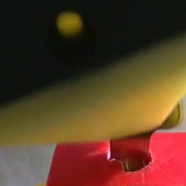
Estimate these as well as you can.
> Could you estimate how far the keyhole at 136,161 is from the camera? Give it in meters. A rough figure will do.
That's 0.07 meters.
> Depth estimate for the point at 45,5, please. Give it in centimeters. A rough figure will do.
It's 3 centimeters away.
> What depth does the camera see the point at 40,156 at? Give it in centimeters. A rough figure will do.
The point at 40,156 sits about 34 centimeters away.
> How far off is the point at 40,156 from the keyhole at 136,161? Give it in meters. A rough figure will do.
About 0.28 meters.
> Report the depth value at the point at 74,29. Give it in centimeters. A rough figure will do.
Looks like 3 centimeters.
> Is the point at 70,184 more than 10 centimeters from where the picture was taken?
No
